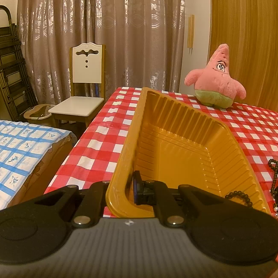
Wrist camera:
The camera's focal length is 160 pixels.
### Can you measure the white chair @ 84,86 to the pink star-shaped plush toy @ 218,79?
about 53.2 inches

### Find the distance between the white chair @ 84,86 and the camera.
about 58.5 inches

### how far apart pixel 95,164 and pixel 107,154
about 1.3 inches

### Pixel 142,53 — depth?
about 52.1 inches

